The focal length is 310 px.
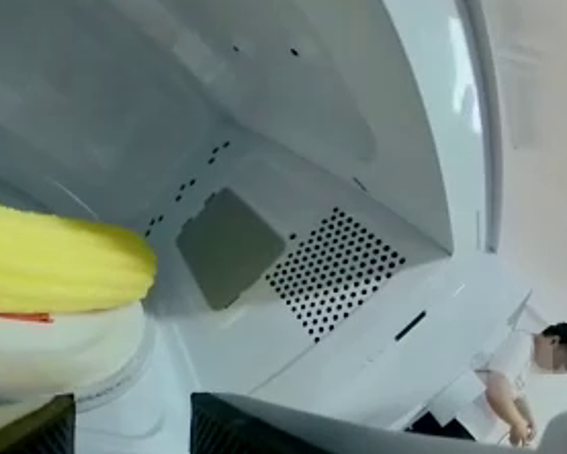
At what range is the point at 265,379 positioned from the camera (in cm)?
16.8

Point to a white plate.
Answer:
(19,346)

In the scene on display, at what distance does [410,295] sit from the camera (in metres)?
0.17

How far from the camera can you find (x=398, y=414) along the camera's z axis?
17.9cm

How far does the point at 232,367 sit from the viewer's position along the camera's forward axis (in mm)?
175

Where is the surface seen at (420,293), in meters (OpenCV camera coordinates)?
(0.072, 0.032, 0.168)

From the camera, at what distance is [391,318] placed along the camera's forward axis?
0.554 ft

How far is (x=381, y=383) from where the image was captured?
0.17 metres

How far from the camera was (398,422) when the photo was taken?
7.05 inches

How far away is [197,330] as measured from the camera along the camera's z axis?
192 millimetres
